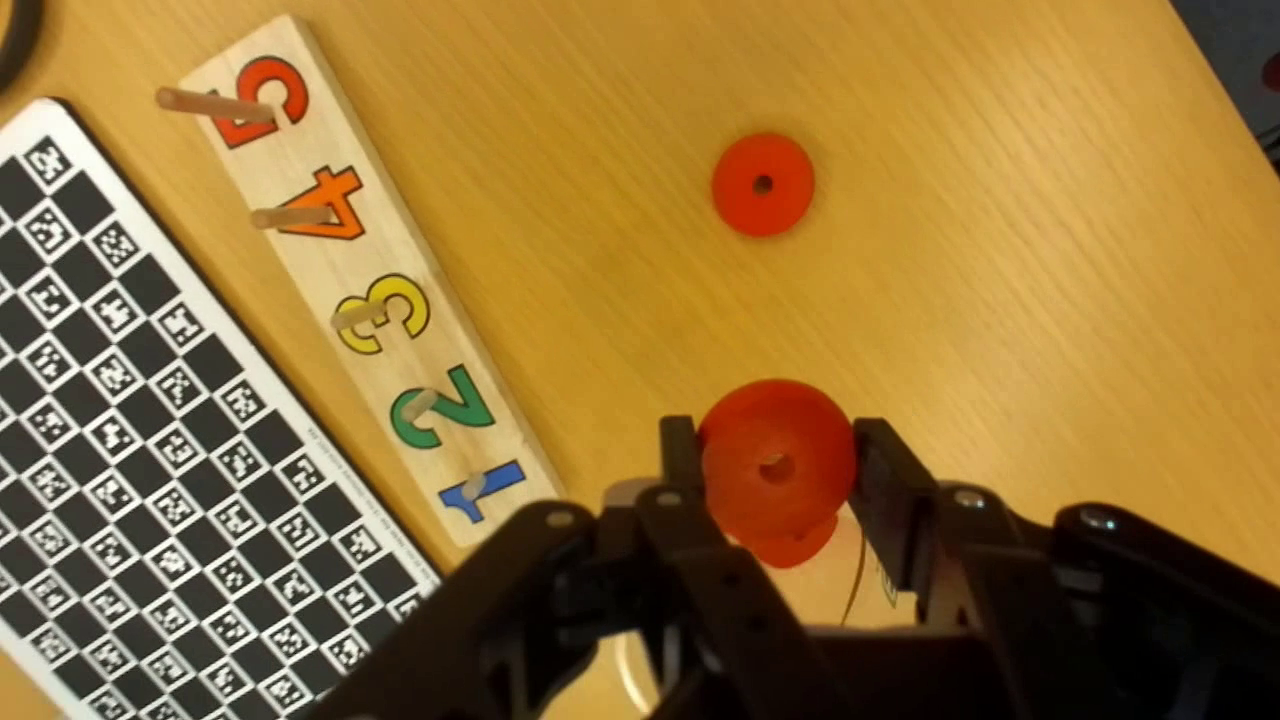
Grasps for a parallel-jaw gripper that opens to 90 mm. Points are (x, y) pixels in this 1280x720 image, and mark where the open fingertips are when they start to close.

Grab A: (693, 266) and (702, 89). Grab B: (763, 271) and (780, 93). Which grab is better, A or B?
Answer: B

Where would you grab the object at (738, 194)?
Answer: [[701, 236], [827, 129]]

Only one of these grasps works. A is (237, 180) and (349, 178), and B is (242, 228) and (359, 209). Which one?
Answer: B

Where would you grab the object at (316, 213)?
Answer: [[293, 176], [305, 251]]

